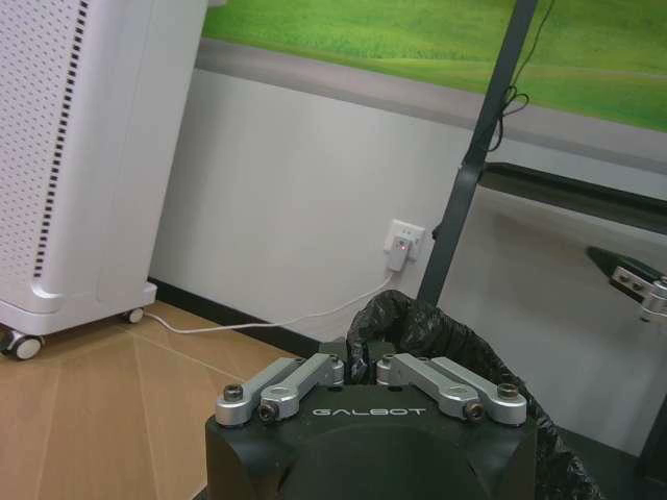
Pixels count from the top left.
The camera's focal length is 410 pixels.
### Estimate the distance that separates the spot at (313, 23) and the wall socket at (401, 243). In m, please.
0.611 meters

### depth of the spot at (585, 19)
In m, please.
0.897 meters

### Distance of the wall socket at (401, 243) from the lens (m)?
1.014 meters

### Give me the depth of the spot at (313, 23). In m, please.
1.052 meters

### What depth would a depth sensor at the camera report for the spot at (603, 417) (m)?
0.955 meters

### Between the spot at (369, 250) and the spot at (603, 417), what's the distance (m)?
0.676 meters

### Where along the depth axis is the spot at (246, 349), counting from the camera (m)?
1.088 meters

